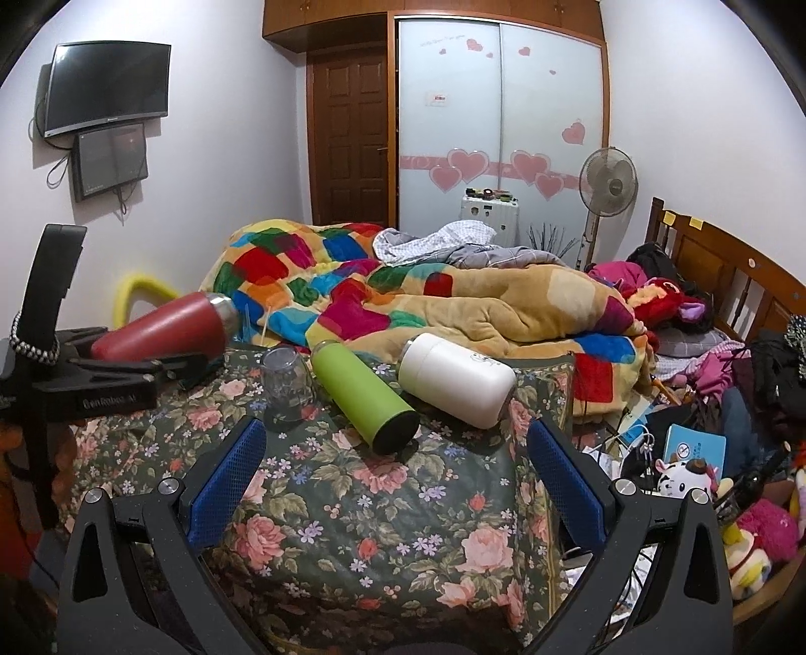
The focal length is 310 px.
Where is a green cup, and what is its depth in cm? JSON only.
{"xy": [363, 393], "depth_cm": 35.2}
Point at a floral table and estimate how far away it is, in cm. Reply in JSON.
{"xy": [353, 504], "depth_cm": 29.5}
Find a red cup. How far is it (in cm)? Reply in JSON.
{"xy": [161, 328], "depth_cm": 17.5}
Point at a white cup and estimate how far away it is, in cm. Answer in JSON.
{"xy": [456, 378], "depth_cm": 34.9}
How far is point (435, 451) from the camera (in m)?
0.349
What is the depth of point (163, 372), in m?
0.152
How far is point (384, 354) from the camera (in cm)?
64.5
